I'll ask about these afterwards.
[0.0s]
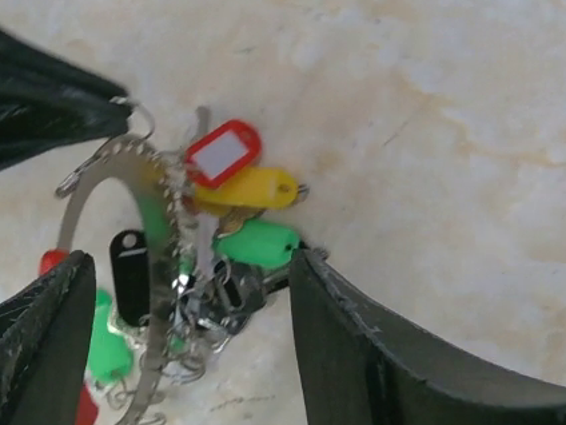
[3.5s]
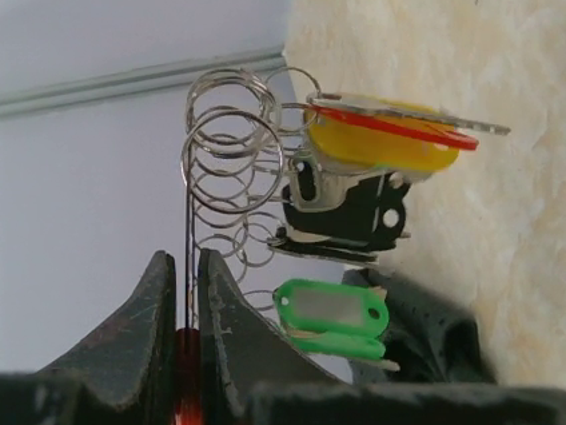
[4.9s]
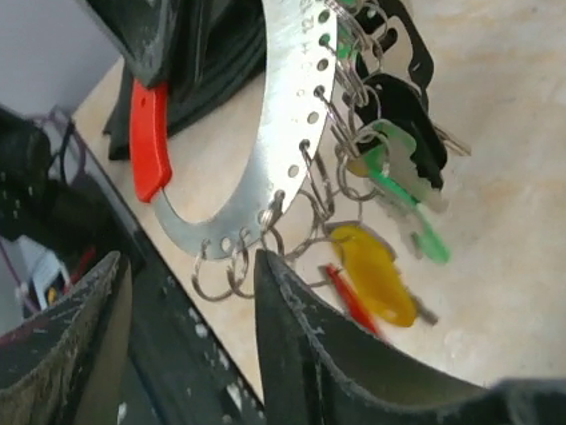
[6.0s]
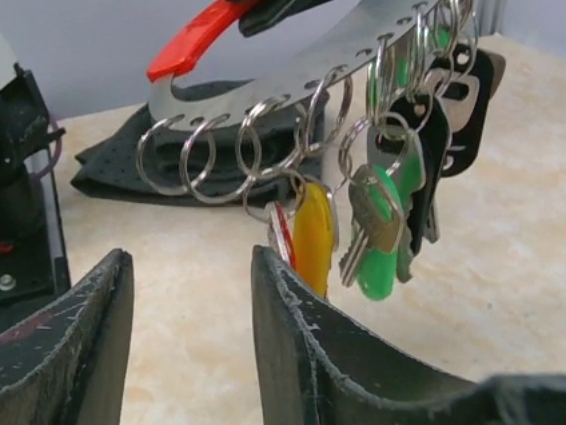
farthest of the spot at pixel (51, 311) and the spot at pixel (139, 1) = The spot at pixel (139, 1).
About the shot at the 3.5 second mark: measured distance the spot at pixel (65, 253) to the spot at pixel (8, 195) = 129 mm.
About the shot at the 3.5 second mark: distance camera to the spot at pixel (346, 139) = 172 mm.
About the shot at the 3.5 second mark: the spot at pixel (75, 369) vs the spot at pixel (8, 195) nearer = The spot at pixel (75, 369).
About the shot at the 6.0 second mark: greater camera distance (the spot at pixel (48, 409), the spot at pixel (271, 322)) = The spot at pixel (271, 322).
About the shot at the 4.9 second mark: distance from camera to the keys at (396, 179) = 219 mm.
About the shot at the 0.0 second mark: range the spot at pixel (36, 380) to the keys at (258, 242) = 177 mm.
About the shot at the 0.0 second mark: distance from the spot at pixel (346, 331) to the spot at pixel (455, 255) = 179 mm.
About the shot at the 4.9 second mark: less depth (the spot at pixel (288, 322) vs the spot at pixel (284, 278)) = The spot at pixel (288, 322).
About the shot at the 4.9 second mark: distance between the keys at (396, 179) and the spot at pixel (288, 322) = 131 mm.
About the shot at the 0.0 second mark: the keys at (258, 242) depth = 264 mm.
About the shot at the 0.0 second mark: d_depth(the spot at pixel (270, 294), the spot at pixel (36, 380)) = 186 mm.
